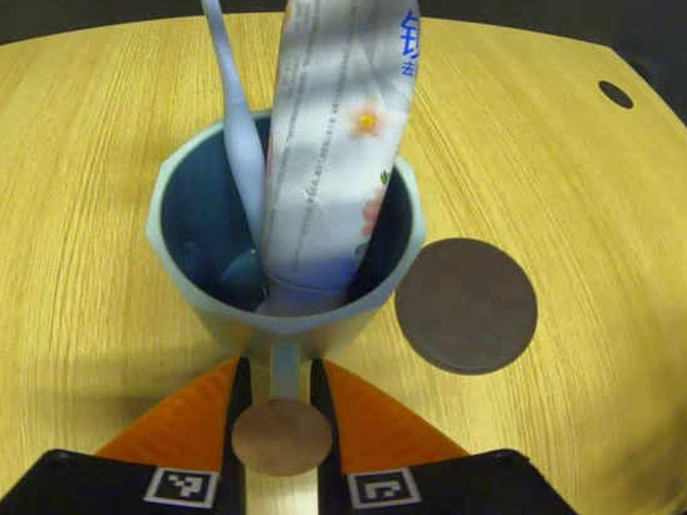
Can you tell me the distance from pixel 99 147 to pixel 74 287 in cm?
12.9

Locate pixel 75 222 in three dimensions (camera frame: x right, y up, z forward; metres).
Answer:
(-0.171, 0.019, 0.217)

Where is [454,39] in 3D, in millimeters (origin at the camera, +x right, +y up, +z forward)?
(141, 278, 392)

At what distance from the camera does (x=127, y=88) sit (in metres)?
0.284

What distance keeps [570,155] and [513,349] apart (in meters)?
0.214

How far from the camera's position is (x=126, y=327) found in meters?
0.191

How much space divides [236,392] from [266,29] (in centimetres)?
40.0

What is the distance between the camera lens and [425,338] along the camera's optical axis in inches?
8.32

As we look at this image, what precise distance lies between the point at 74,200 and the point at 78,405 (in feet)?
0.508

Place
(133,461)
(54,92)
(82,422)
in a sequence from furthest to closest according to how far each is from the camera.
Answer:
(54,92) > (82,422) > (133,461)

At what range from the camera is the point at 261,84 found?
0.988 ft

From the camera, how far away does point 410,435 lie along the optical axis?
0.097m

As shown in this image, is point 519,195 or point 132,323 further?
point 519,195

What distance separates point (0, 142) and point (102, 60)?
0.146m

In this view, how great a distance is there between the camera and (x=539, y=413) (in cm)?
20.0

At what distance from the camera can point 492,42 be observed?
0.406 meters

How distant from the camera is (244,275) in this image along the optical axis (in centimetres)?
18.9

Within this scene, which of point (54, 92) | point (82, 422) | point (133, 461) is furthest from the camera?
point (54, 92)

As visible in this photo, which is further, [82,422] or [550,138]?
[550,138]

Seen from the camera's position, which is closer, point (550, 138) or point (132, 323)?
point (132, 323)

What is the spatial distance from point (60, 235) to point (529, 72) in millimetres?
488

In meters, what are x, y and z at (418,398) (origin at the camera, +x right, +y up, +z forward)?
(0.041, -0.084, 0.196)

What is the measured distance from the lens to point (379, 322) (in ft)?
0.701
